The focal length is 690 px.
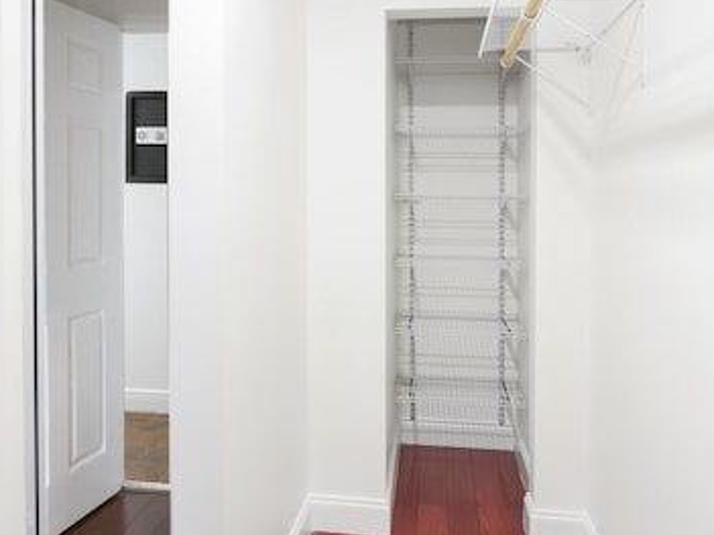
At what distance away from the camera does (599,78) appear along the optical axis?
235cm

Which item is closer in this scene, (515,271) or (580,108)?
(580,108)

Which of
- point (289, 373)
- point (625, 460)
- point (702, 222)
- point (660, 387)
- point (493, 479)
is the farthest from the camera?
point (493, 479)

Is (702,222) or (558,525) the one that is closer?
(702,222)

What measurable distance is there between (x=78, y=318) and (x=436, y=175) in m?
1.91

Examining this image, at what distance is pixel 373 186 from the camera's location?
2.68 meters

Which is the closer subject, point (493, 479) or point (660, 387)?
point (660, 387)

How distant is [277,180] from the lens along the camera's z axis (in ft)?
7.21

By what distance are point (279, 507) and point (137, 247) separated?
2585 mm

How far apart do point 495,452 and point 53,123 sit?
266 cm

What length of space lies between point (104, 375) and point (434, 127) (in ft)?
6.67

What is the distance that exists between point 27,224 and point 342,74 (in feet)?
6.85

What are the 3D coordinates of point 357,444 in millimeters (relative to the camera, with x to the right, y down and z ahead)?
(1, 721, 2768)

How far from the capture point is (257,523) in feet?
6.43

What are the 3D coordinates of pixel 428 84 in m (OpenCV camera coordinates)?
(0.38, -0.96, 3.64)

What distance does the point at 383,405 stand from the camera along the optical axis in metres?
2.74

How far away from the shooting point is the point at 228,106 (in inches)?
64.9

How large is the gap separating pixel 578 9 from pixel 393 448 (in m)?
2.04

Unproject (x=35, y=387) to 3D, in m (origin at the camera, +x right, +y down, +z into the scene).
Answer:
(-0.35, 0.13, 0.75)

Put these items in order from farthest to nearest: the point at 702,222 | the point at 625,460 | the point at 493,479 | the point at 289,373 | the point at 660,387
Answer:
the point at 493,479
the point at 289,373
the point at 625,460
the point at 660,387
the point at 702,222

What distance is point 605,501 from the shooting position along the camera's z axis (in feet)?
7.52

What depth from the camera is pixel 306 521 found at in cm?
268

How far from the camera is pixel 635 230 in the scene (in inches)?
76.3
